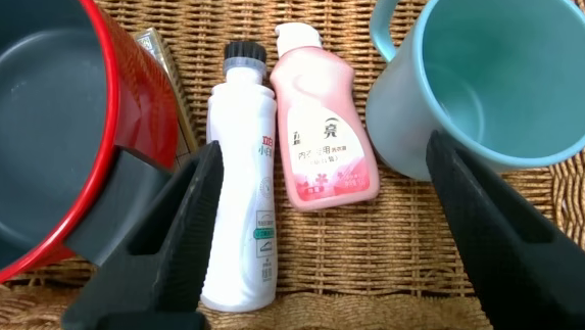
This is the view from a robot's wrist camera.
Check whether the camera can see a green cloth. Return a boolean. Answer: False
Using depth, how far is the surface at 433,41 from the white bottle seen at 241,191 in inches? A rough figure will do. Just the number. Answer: 5
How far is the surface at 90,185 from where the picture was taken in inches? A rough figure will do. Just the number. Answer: 5
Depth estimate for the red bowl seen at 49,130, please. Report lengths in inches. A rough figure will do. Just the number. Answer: 7
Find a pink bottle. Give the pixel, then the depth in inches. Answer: 320,130, 7 inches
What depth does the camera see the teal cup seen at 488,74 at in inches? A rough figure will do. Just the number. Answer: 7
